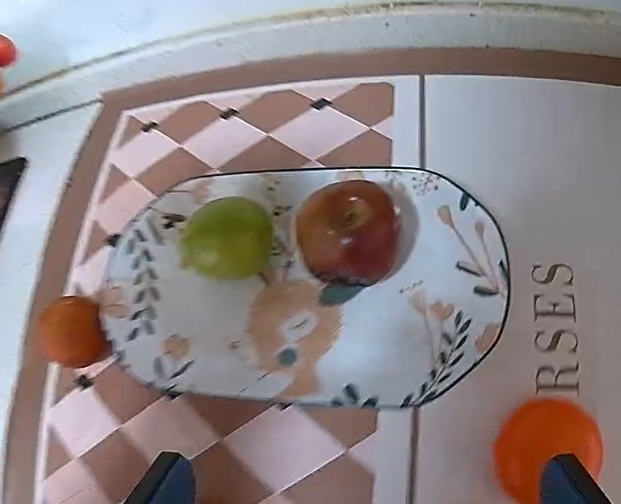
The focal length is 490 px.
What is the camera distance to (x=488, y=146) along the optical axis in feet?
1.131

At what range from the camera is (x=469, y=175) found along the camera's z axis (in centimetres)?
33.7

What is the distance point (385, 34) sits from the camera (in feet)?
1.297

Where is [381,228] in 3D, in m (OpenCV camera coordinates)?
(0.040, -0.013, 0.274)

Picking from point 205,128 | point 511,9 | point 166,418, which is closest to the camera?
point 166,418

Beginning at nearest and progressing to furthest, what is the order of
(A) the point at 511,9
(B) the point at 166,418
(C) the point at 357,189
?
1. (C) the point at 357,189
2. (B) the point at 166,418
3. (A) the point at 511,9

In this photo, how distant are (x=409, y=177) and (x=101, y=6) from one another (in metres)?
0.327

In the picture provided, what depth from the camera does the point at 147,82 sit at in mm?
470

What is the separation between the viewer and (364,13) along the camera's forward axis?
380 mm

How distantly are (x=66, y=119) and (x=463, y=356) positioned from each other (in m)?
0.484

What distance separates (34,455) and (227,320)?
20.6 centimetres

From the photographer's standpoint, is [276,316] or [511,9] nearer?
[276,316]

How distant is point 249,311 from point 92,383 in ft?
0.466

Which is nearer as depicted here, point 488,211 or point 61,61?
point 488,211

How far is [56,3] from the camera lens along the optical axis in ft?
1.240

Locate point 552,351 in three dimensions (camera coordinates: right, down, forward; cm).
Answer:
(14.8, 5.8, 27.0)

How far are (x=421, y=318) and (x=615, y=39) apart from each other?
1.008 feet

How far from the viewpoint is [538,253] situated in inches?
11.79

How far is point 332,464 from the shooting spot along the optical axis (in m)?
0.275

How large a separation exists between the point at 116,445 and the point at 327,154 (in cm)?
26.8

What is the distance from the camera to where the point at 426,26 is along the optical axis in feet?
1.246

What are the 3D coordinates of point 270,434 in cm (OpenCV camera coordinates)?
(-2.7, 11.4, 29.2)
